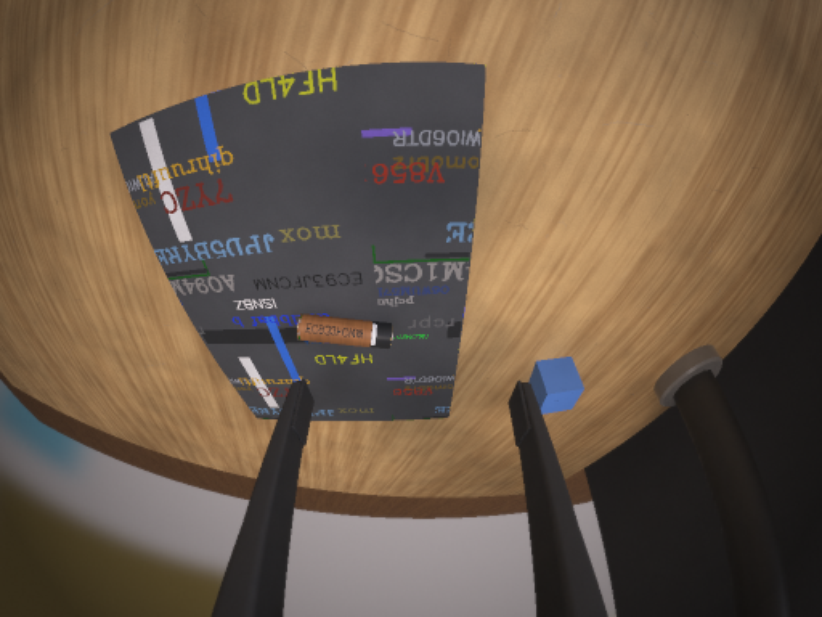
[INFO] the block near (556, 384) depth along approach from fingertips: 54 millimetres
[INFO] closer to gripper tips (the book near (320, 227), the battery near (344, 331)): the battery
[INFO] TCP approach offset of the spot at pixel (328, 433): 69 millimetres
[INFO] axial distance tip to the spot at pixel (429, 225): 58 millimetres
